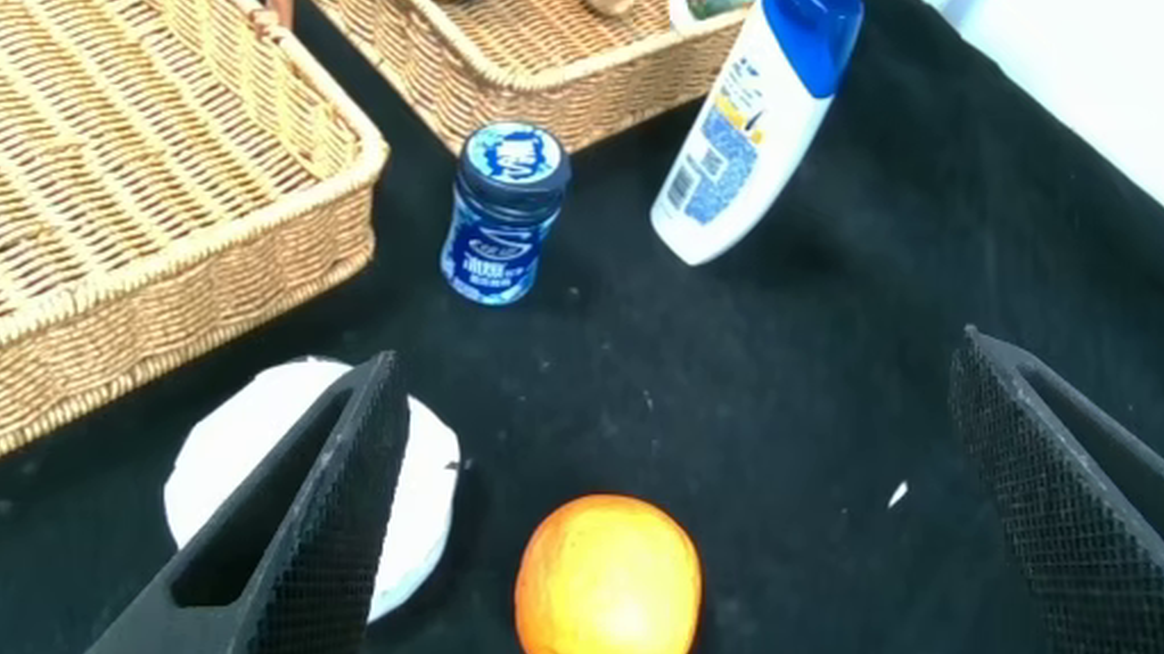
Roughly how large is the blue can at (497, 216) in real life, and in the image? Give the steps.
Real size ≈ 8.8 cm
Opposite edges: (471, 297), (528, 126)
Size in pixels = √((528 - 471)² + (297 - 126)²) = 180 px
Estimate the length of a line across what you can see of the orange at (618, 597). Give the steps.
Real size ≈ 6.7 cm
Opposite edges: (519, 581), (698, 611)
Size in pixels = √((698 - 519)² + (611 - 581)²) = 181 px
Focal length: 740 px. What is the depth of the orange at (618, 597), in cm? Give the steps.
Distance from the camera = focal length · real size / size in pixels = 740 · 6.7 / 181 = 27.4 cm
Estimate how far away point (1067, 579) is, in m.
0.093
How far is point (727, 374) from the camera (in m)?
0.408
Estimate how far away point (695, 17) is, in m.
0.504
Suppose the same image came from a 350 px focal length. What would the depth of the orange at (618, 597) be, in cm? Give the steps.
Distance from the camera = focal length · real size / size in pixels = 350 · 6.7 / 181 = 13.0 cm
